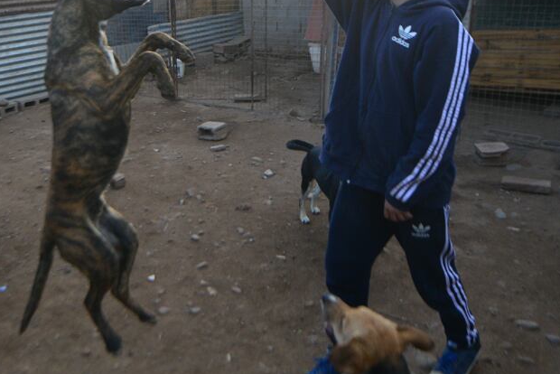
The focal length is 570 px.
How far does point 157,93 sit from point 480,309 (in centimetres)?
707

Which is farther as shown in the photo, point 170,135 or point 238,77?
point 238,77

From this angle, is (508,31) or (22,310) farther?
(508,31)

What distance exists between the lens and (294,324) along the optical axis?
142 inches

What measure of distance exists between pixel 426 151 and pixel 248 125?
5802mm

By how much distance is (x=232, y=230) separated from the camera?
4816 mm

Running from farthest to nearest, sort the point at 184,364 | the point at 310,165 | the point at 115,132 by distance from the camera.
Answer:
the point at 310,165 → the point at 184,364 → the point at 115,132

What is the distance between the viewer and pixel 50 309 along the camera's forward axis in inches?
141

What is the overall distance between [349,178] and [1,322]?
2403 mm

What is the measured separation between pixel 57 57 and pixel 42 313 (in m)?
2.09

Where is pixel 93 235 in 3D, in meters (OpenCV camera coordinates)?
(-0.76, 0.20, 2.26)

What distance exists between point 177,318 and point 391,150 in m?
1.89

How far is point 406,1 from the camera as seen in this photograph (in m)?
2.37

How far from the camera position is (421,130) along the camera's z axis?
2299mm

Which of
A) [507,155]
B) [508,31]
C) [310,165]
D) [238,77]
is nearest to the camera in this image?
[310,165]

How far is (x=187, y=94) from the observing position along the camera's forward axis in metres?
9.96

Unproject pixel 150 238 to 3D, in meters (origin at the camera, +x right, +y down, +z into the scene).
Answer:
(-1.07, 0.43, 4.63)

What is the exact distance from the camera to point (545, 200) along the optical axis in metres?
5.72

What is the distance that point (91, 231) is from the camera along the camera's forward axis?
2265 millimetres

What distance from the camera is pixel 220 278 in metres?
4.09

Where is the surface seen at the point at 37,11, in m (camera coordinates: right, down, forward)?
(-3.93, -2.85, 8.73)

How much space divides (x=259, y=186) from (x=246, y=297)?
203cm

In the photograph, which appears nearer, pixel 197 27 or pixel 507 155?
pixel 507 155
